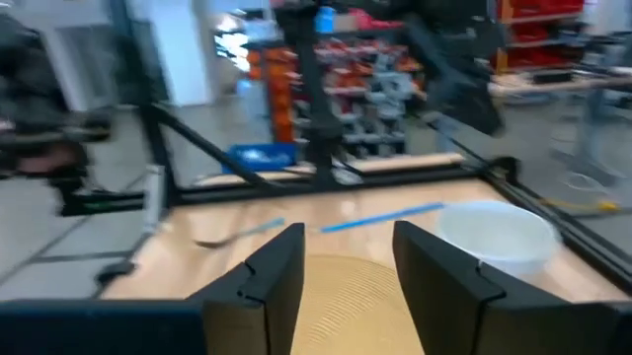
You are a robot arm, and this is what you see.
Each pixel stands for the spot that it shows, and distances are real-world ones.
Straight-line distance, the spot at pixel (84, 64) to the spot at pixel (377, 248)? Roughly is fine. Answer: 650 centimetres.
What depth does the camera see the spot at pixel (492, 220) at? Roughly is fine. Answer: 50 centimetres.
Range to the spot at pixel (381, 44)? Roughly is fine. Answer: 209 centimetres.
